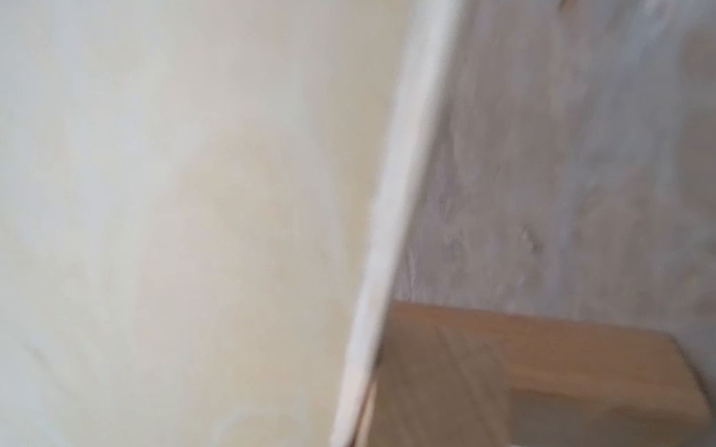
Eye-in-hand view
what is distance of point (558,194) to the camera
Options: 199 millimeters | 95 millimeters | 288 millimeters | 138 millimeters
95 millimeters

Please tell me the depth of point (693,139) as seen from the camera.
Options: 24 millimeters | 66 millimeters | 40 millimeters
66 millimeters

I want to know how far point (495,233) is from the camera.
Options: 120 millimeters | 211 millimeters
120 millimeters

